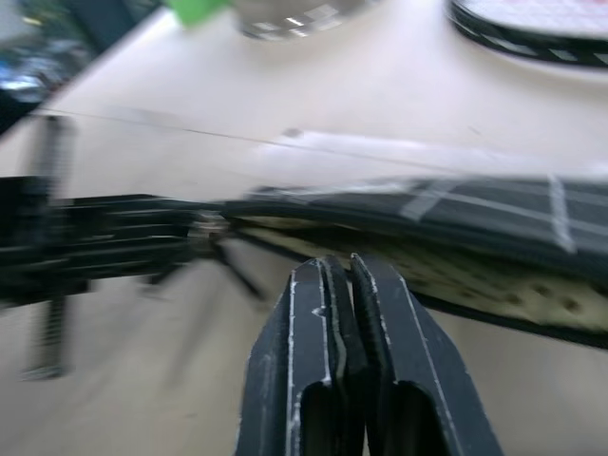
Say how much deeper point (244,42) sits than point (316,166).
172 millimetres
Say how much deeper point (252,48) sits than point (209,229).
268 millimetres
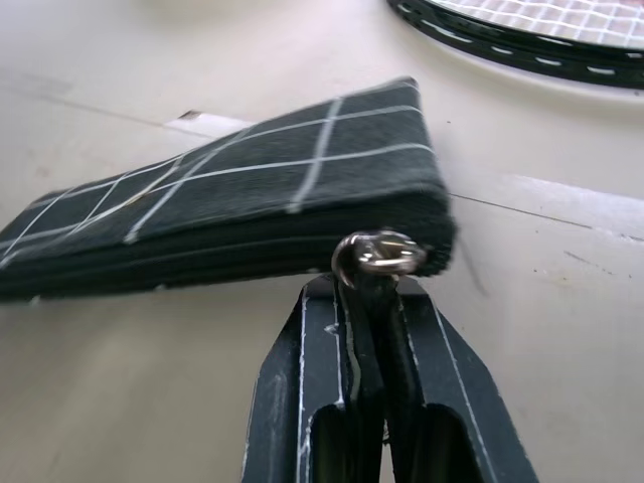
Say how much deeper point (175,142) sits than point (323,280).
159 millimetres
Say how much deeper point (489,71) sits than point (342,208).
141 millimetres
